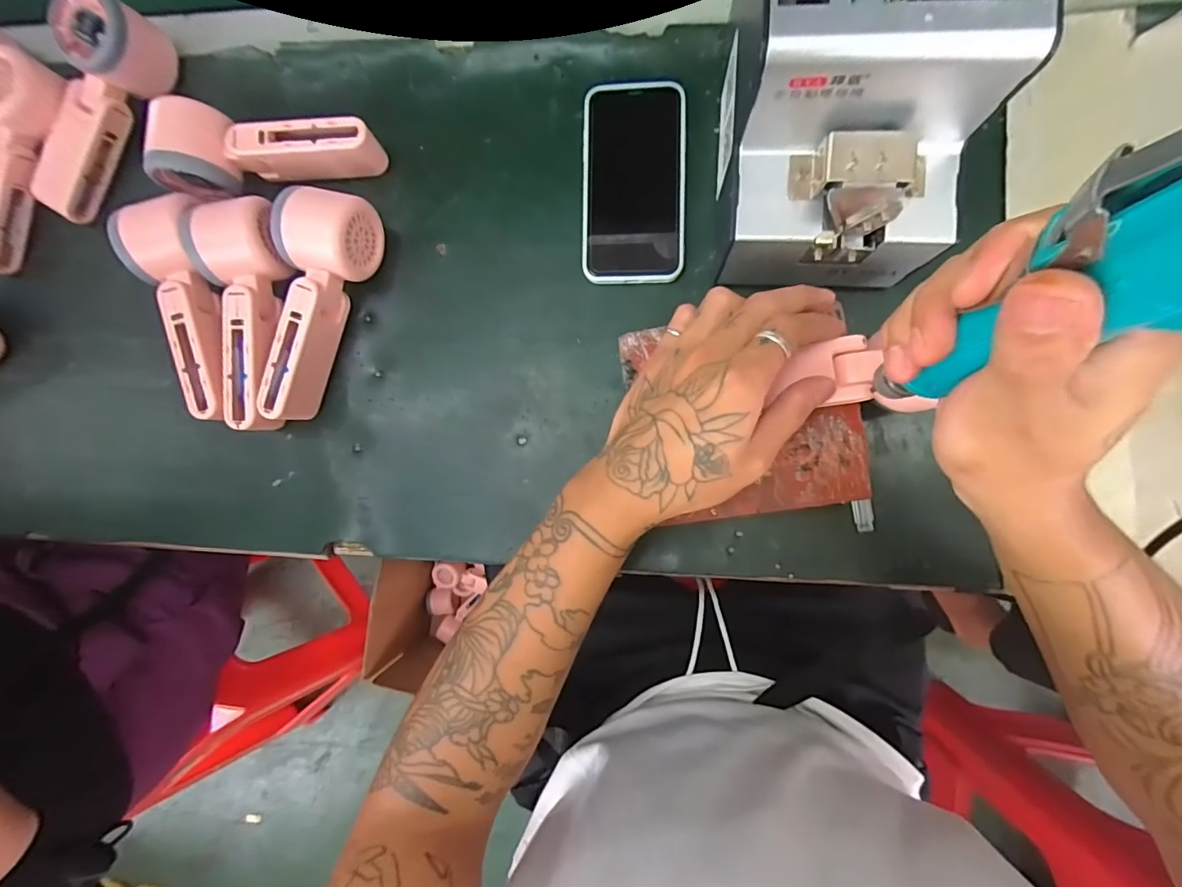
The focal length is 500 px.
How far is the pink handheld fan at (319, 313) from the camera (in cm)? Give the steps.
Opposite edges: (327, 189), (310, 419)
Physical size: about 17.2 cm
Size in pixels = sqrt((327 - 310)^2 + (419 - 189)^2) = 231 px
Depth = focal length * physical size / size in pixels = 500 * 17.2 / 231 = 37.2 cm
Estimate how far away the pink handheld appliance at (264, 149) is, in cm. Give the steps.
Opposite edges: (144, 140), (387, 169)
Physical size: about 18.7 cm
Size in pixels = sqrt((387 - 144)^2 + (169 - 140)^2) = 245 px
Depth = focal length * physical size / size in pixels = 500 * 18.7 / 245 = 38.2 cm
